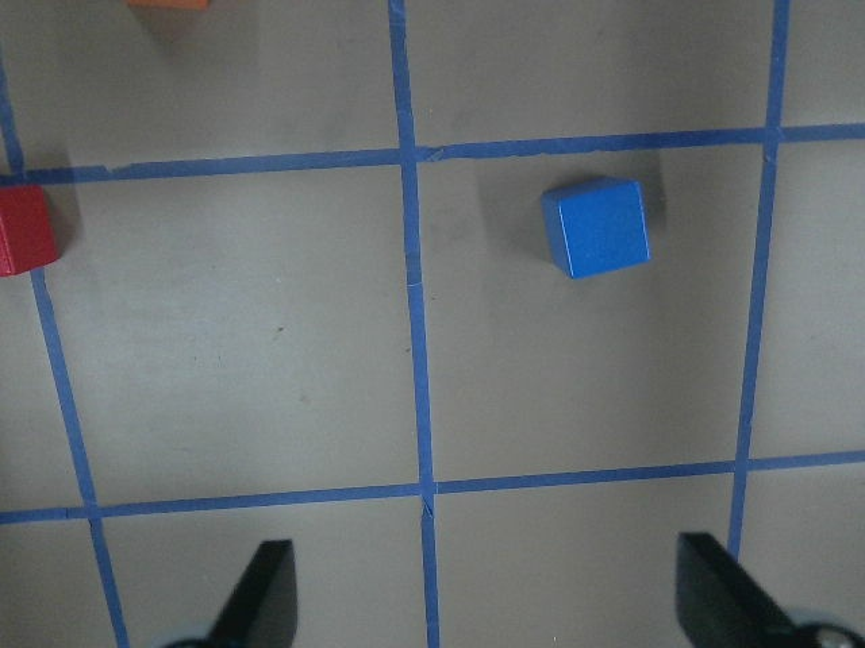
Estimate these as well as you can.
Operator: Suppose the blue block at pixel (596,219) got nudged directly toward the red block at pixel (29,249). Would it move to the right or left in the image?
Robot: Left.
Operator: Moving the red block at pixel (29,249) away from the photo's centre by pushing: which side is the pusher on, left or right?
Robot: Right.
